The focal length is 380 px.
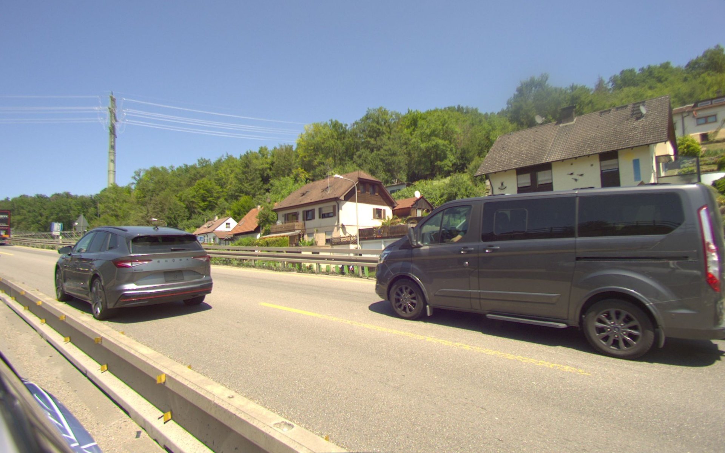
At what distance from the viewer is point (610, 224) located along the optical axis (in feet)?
14.4

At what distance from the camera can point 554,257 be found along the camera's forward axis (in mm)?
4690

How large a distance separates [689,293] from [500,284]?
1938 millimetres

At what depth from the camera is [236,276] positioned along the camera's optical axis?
5.75 metres

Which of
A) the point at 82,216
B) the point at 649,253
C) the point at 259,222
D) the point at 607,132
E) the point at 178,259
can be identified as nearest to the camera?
the point at 649,253

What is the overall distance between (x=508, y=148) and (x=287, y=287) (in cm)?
3298

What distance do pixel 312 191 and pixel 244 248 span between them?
139 feet

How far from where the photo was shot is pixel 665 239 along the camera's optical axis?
3983 millimetres

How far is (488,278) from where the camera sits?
526 centimetres

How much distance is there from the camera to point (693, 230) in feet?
12.7

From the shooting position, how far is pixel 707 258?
380 centimetres

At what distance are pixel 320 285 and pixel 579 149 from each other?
94.4ft

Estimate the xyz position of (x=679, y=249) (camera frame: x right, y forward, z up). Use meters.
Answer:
(3.36, 3.92, -0.25)

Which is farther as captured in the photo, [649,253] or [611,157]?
[611,157]

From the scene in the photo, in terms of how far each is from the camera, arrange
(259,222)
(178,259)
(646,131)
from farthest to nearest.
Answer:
(259,222)
(646,131)
(178,259)

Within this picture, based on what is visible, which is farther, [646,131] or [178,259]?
[646,131]

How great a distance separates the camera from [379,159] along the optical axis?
76.4 meters

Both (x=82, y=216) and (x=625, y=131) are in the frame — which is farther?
(x=82, y=216)

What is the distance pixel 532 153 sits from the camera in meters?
33.7

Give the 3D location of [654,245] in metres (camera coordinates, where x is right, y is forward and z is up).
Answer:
(3.23, 4.09, -0.22)

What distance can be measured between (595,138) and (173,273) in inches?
1360

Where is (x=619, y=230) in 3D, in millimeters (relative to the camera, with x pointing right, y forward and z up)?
(2972, 4259, -63)

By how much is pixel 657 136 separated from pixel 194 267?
3263 centimetres
